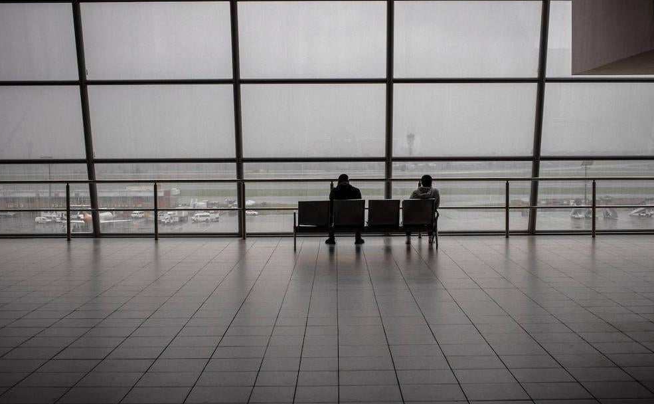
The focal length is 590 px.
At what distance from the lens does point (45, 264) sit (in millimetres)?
7548

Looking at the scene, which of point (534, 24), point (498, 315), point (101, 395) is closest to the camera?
point (101, 395)

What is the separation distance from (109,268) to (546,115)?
6.83 m

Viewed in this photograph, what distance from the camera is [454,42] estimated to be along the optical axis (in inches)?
360

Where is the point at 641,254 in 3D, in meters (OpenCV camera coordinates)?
(4.18, 0.69, 7.67)

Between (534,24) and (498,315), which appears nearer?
(498,315)

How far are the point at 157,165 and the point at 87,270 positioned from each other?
2.76 metres

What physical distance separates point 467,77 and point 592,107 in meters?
2.10

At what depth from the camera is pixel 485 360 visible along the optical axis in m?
3.89

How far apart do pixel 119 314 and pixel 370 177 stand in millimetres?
5117

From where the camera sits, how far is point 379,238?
9.28m

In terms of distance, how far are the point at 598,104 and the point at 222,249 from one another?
249 inches

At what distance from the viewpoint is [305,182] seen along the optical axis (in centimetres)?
948

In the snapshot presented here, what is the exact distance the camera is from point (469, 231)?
9.58 metres

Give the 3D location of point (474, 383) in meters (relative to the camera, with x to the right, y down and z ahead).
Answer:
(0.88, 1.08, 3.52)

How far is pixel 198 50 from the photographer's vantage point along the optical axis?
365 inches

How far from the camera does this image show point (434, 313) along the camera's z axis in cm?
505

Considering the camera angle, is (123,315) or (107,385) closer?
(107,385)

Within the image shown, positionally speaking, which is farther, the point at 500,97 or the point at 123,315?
the point at 500,97

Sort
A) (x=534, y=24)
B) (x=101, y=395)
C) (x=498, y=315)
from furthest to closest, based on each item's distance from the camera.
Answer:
(x=534, y=24) → (x=498, y=315) → (x=101, y=395)

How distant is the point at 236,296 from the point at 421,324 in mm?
1937

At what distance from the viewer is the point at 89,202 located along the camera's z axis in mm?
9767

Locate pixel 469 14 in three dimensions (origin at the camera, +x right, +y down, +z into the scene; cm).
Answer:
(225, -295, 911)
